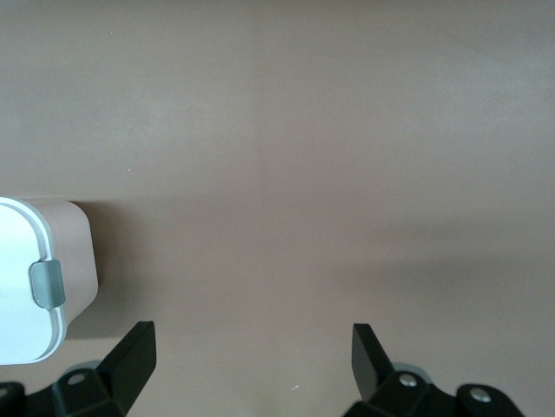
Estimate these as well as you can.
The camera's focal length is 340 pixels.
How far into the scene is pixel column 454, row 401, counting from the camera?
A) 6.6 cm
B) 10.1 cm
B) 10.1 cm

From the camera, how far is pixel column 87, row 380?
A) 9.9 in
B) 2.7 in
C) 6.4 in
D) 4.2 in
D) 4.2 in

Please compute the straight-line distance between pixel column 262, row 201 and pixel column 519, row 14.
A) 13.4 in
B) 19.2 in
B) 19.2 in

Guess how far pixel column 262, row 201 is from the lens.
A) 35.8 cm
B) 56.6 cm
B) 56.6 cm

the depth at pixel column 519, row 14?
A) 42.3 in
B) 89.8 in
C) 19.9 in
C) 19.9 in

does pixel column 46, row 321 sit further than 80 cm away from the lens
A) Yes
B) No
B) No

